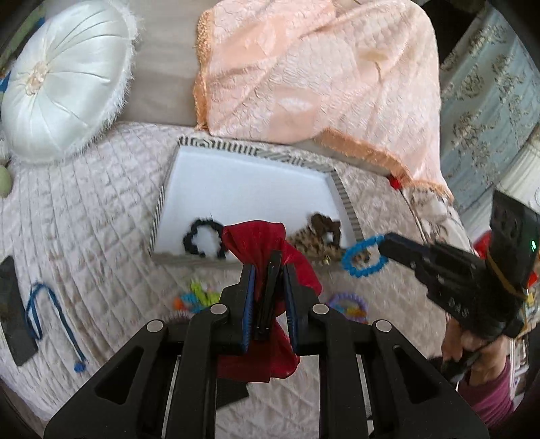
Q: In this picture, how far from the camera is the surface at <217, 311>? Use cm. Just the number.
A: 7.6
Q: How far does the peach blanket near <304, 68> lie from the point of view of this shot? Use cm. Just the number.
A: 35.5
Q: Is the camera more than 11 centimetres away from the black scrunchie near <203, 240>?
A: Yes
